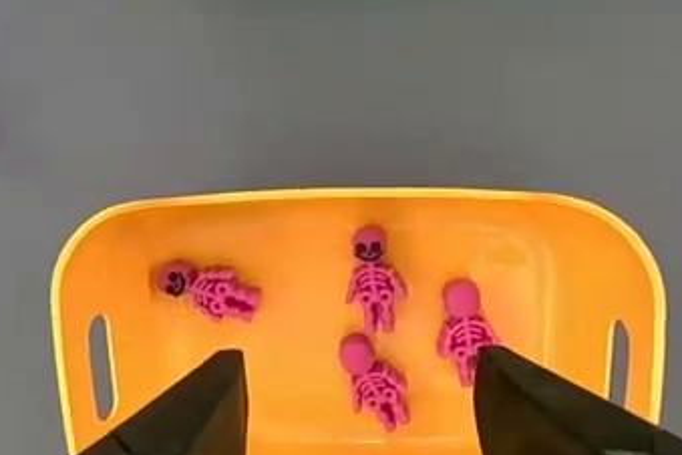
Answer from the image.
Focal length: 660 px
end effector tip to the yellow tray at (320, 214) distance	110 mm.
